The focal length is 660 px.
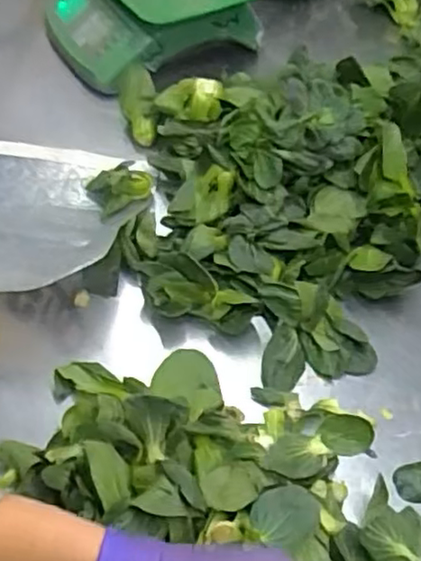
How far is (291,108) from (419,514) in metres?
0.485

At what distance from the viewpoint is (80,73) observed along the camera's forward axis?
99.1 cm

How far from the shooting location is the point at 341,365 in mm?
701

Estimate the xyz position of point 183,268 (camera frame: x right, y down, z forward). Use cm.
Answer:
(-2.9, -1.2, 70.4)

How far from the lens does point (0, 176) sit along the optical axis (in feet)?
2.805

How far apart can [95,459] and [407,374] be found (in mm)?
352

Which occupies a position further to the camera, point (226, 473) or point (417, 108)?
point (417, 108)

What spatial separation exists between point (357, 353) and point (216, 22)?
1.798 ft

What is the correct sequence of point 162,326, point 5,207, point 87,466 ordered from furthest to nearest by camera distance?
point 5,207 → point 162,326 → point 87,466

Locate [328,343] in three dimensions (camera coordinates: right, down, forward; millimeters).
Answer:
(127, 69, 702)

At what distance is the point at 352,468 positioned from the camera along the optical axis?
0.636 m

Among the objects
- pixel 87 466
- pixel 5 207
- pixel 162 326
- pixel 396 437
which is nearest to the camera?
pixel 87 466

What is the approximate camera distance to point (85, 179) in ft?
2.826

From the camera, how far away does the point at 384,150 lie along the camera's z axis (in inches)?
30.59

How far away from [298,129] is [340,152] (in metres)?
0.056

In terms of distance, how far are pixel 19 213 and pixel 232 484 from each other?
435mm

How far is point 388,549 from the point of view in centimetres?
56.4

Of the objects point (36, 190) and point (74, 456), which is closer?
point (74, 456)

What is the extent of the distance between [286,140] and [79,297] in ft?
0.988

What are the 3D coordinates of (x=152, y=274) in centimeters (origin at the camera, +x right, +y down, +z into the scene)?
(-6.3, -0.6, 72.0)

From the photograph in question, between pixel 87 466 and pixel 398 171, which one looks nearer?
pixel 87 466

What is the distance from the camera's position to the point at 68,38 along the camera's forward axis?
3.260 feet

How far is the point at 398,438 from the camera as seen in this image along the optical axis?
2.149 feet
